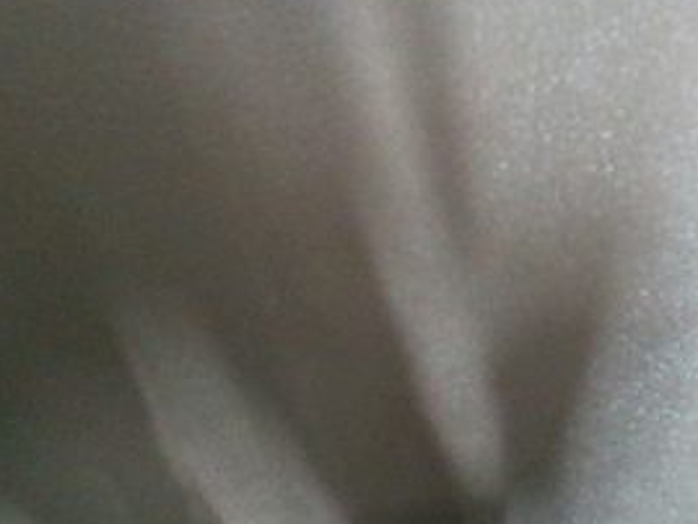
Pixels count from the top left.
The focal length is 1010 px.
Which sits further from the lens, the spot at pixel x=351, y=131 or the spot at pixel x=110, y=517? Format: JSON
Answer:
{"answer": "spot at pixel x=110, y=517"}
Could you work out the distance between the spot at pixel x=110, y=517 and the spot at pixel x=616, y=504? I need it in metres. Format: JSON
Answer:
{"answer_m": 0.072}
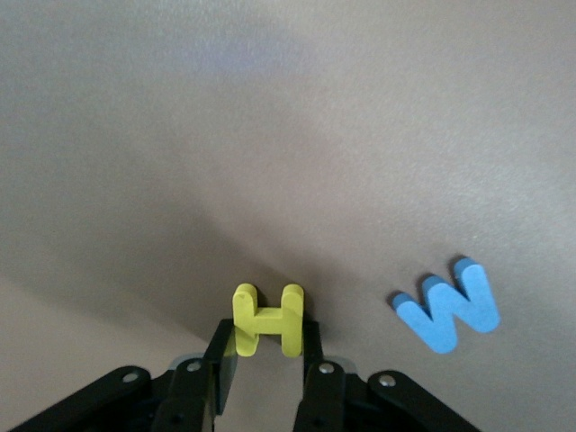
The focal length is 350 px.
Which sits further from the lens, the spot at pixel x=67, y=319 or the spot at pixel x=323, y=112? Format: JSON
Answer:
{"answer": "spot at pixel x=67, y=319"}
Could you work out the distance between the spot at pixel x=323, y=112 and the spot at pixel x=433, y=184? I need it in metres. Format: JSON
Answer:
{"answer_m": 0.051}
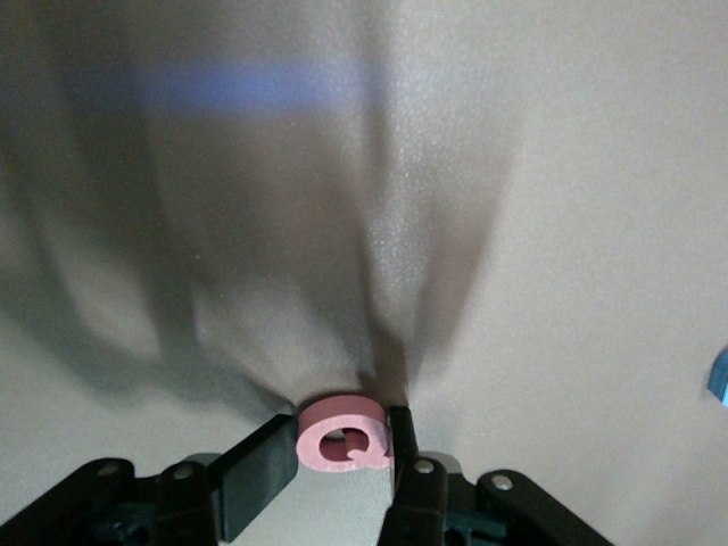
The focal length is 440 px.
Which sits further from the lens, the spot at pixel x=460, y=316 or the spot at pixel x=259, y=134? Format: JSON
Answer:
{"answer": "spot at pixel x=460, y=316"}
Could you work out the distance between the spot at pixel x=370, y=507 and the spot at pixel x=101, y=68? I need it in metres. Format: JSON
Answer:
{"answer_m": 0.181}
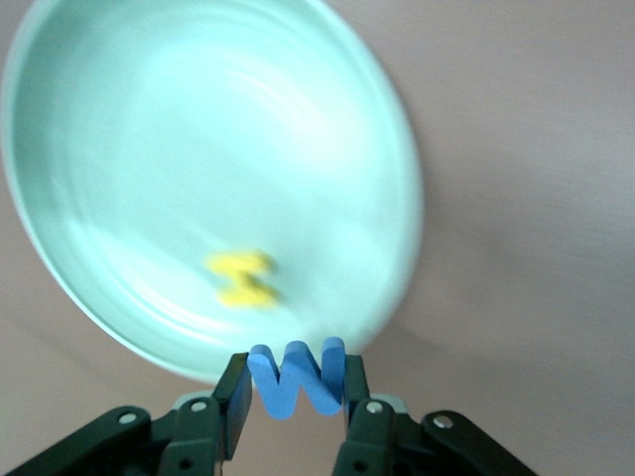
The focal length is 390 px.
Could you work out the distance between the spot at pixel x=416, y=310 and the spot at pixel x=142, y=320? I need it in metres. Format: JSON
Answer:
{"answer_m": 0.158}
